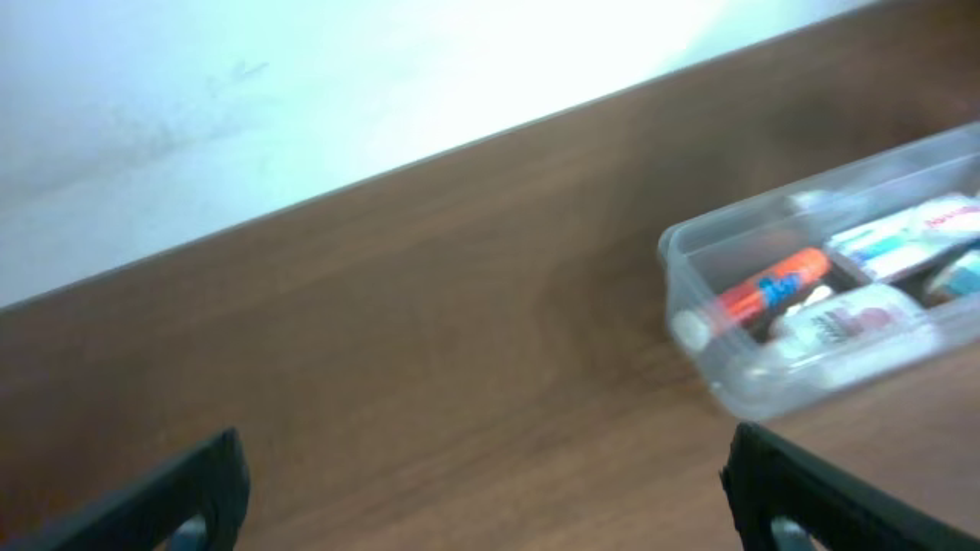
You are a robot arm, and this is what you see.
the container at 671,244 lateral side: Right
axial distance tip to the container at 671,244: 26.3cm
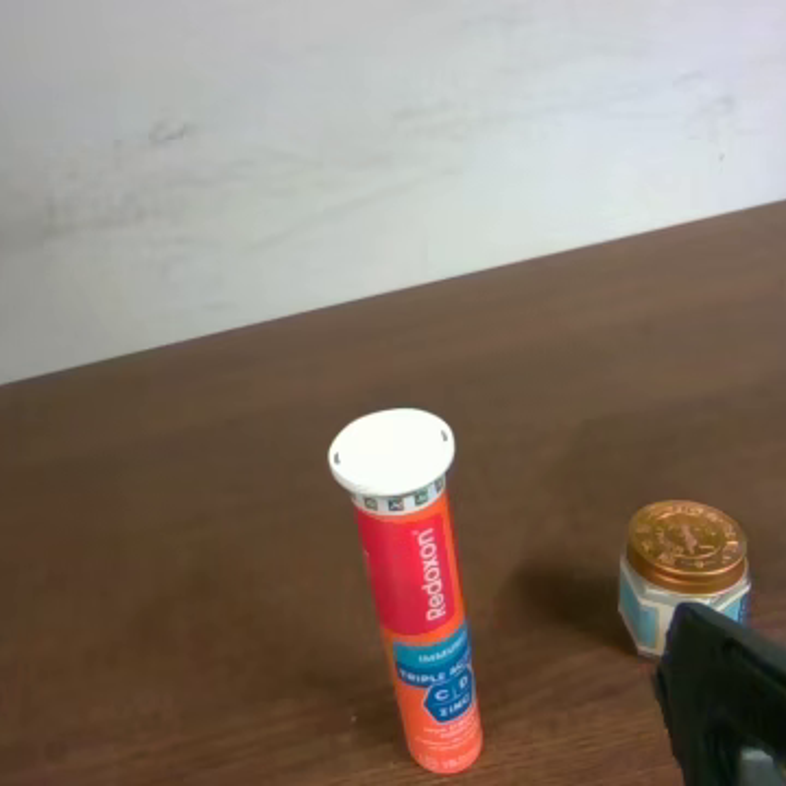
the white cap at 391,453 lateral side: Right
axial distance tip to the white cap at 391,453: 8.5cm
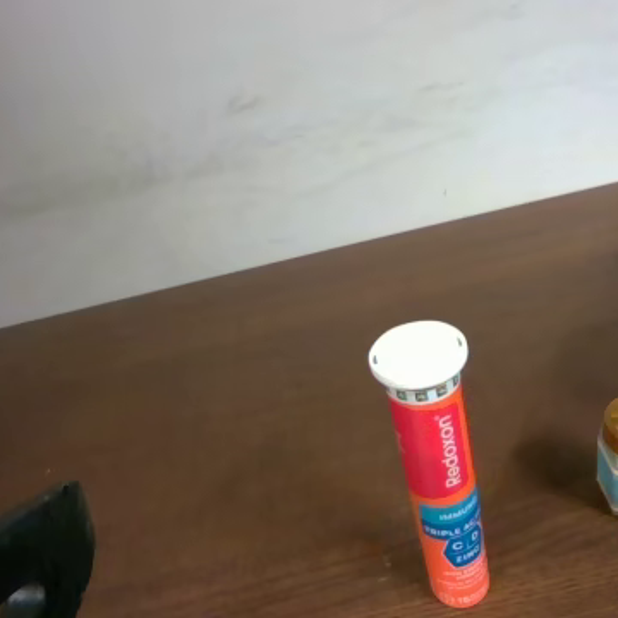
the tube at 436,464 lateral side: Right
axial distance tip to the tube at 436,464: 8.1cm
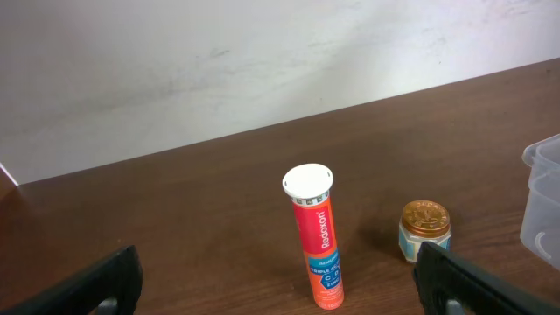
the jar at 425,229 lateral side: Right
axial distance tip to the jar at 425,229: 11.6cm
